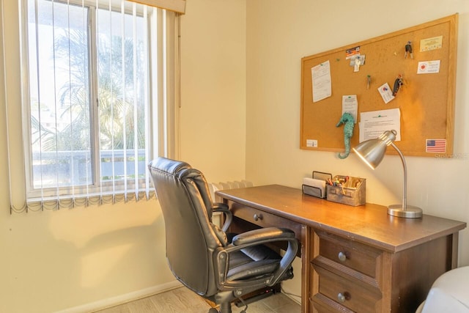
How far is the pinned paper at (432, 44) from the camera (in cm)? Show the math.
Opposite edges: (419, 45), (442, 41)
Physical size: about 10.9 cm
Apparent size = sqrt((442 - 419)^2 + (45 - 41)^2) = 23 px
Focal length: about 310 px
Distance = focal length * physical size / apparent size = 310 * 10.9 / 23 = 146.9 cm
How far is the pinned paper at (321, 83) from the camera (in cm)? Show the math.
Opposite edges: (320, 63), (322, 99)
Physical size: about 23.6 cm
Apparent size = sqrt((322 - 320)^2 + (99 - 63)^2) = 36 px
Distance = focal length * physical size / apparent size = 310 * 23.6 / 36 = 203.2 cm
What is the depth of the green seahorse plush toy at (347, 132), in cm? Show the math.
Opposite edges: (347, 112), (339, 158)
Physical size: about 27.5 cm
Apparent size = sqrt((347 - 339)^2 + (158 - 112)^2) = 47 px
Distance = focal length * physical size / apparent size = 310 * 27.5 / 47 = 181.4 cm
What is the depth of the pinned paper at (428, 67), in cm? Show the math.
Opposite edges: (417, 67), (440, 66)
Physical size: about 11.0 cm
Apparent size = sqrt((440 - 417)^2 + (67 - 66)^2) = 23 px
Distance = focal length * physical size / apparent size = 310 * 11.0 / 23 = 148.3 cm
